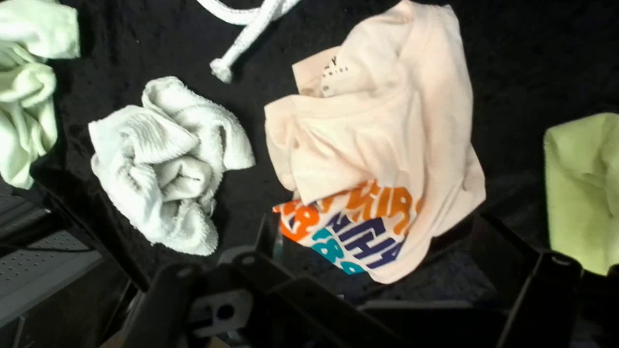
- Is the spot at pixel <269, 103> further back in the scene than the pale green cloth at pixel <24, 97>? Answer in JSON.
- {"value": false}
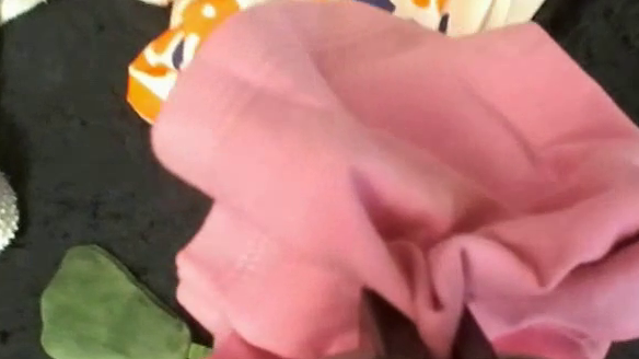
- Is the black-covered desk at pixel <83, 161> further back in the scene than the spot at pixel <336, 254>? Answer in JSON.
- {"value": true}
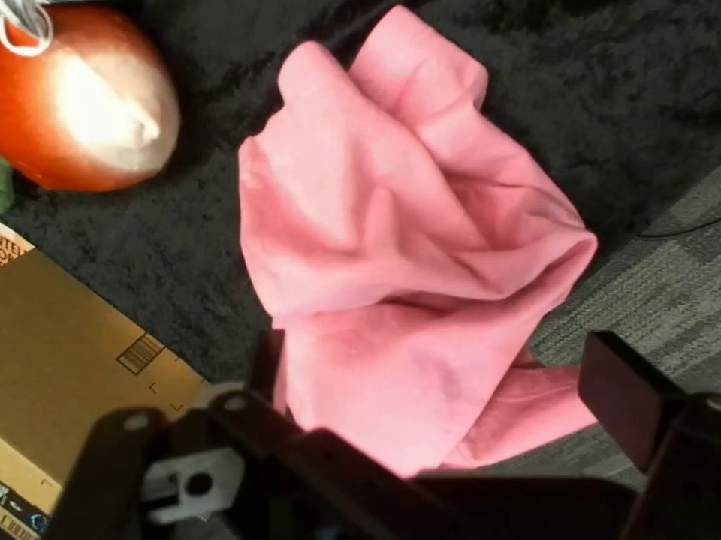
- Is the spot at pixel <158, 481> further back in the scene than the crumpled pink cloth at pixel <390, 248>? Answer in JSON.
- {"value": false}
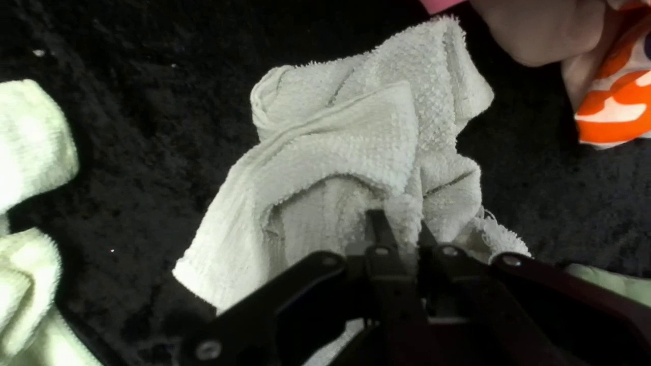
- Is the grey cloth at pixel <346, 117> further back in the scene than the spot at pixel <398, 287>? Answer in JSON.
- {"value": true}
